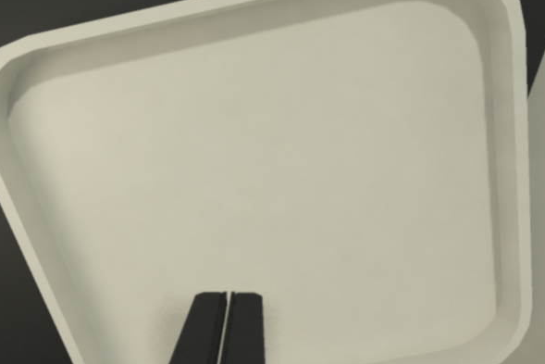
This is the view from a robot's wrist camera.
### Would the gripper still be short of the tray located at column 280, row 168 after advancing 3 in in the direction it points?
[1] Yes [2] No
[1] Yes

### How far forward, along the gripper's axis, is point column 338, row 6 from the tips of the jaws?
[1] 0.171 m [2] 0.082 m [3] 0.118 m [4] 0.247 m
[3] 0.118 m

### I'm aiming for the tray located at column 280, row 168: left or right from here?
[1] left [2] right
[2] right

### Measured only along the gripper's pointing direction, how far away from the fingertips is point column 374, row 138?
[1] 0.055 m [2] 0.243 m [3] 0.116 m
[3] 0.116 m

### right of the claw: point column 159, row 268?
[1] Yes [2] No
[2] No

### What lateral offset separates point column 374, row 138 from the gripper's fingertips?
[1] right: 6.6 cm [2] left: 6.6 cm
[1] right: 6.6 cm

